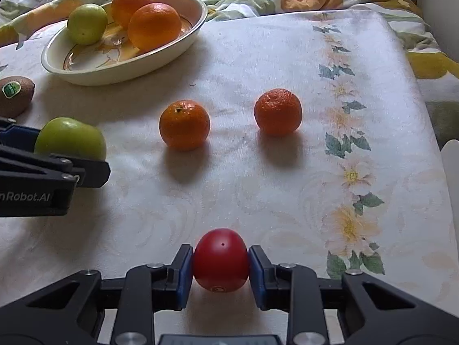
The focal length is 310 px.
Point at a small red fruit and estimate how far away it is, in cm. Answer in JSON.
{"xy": [221, 264], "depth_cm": 12.5}
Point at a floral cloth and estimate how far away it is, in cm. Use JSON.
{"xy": [349, 173], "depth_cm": 20.0}
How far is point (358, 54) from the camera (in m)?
0.286
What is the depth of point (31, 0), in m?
0.879
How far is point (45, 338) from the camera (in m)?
0.051
